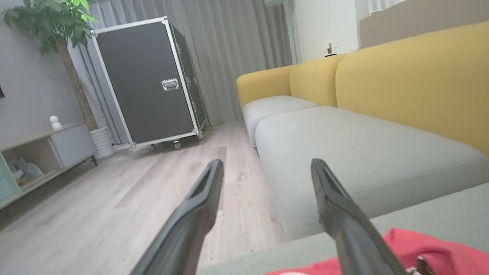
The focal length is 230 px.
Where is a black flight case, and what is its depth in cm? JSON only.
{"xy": [150, 83], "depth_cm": 221.7}
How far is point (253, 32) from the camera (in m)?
3.28
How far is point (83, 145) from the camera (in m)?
2.23
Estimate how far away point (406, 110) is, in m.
0.93
